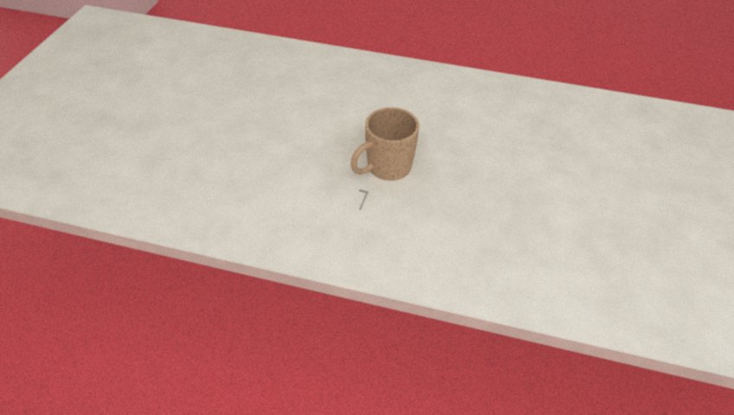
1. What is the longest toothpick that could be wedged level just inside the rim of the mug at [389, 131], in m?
0.077
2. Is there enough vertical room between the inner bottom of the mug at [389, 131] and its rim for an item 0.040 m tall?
yes
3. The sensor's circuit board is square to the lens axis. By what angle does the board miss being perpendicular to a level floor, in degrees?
48
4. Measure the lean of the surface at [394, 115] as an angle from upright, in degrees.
1
